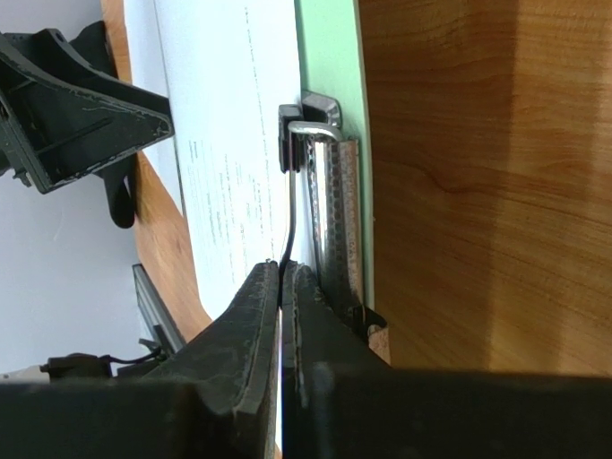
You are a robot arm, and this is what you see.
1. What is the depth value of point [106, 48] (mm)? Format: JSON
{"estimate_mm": 785}
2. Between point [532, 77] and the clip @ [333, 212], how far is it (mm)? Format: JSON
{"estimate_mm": 53}
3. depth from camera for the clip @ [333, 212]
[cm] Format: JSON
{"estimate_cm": 12.0}
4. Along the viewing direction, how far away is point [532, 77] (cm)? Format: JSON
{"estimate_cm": 12.7}
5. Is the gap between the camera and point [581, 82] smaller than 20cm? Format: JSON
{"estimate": true}
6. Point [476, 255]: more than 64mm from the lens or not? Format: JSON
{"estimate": true}
